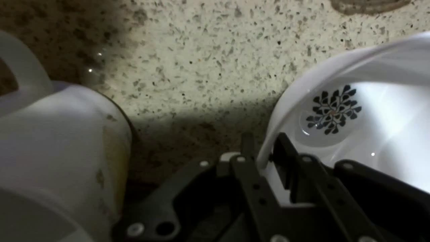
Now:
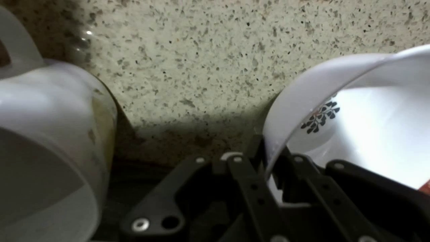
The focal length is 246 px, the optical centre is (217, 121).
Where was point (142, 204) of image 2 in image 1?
on the gripper
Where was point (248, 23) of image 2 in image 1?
[279, 42]
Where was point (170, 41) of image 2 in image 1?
[190, 62]
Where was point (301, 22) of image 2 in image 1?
[341, 40]
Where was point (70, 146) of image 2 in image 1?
[74, 199]
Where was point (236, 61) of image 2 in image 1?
[263, 83]
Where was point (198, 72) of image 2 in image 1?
[220, 94]
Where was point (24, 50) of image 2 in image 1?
[32, 76]
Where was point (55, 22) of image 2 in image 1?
[67, 41]
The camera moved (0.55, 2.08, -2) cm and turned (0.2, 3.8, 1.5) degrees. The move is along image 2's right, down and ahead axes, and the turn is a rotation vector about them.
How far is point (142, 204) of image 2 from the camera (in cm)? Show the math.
Same point in image 1: it moves with the camera, so can't triangulate
Estimated depth: about 9.4 cm
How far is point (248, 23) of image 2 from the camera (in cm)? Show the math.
Same point in image 1: (279, 42)
Lens distortion: small
Without the rotation = (279, 42) rotated by (-0.2, -3.8, -1.5) degrees = (260, 43)
Parallax in y = 43 - 23 = 20 px
Pixels from centre = 43 - 121 = -78 px
Depth = (focal length * move down - pixels from centre * move ahead) / parallax = (246 * 2.08 - (-78) * (-2)) / 20 = (511.68 - 156) / 20 = 355.68 / 20 = 17.8 cm
